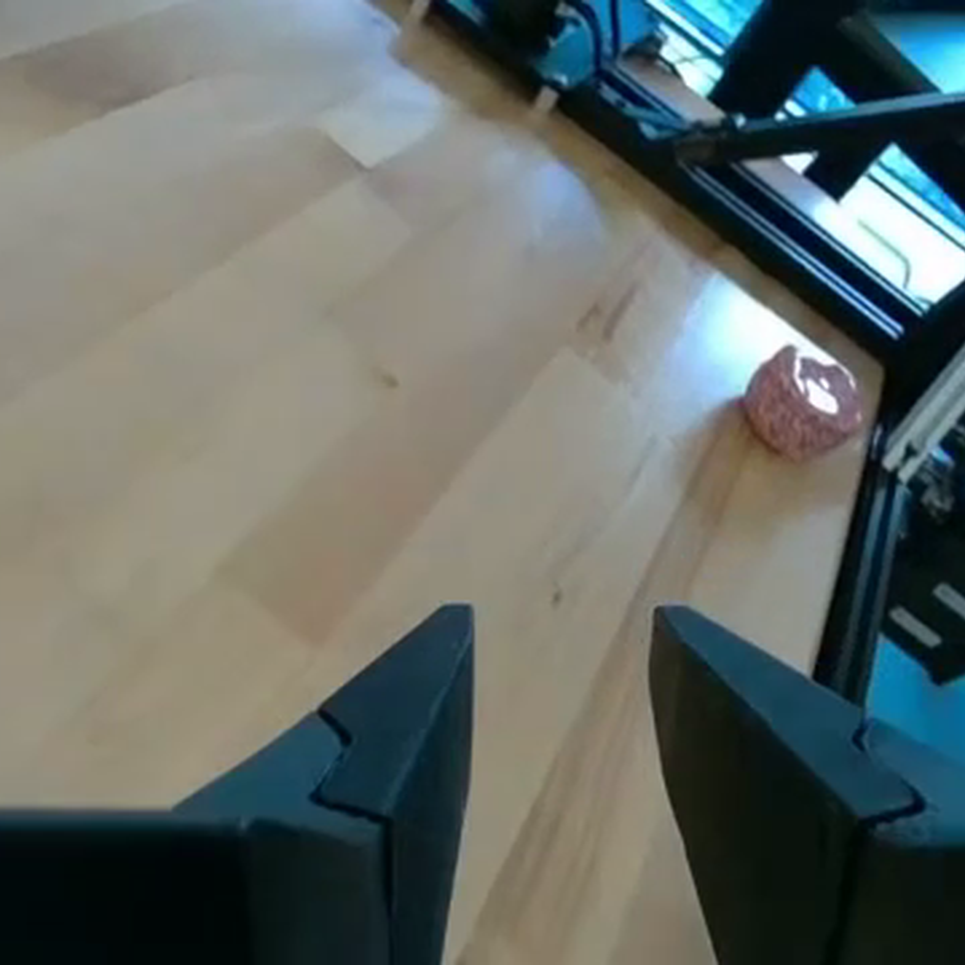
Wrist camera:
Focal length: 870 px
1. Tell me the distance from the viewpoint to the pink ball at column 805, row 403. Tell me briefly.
I'd estimate 47.2 centimeters.
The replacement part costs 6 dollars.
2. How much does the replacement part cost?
The replacement part costs 6 dollars.
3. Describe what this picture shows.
Two dark gripper fingers reach over a light wooden surface with a shiny, pinkish-red speckled item near a corner of its black frame.
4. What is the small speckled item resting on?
The small speckled item is resting on the wooden surface.
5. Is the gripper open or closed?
It is open.
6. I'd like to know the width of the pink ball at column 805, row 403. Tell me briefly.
My estimate is 6.2 centimeters.
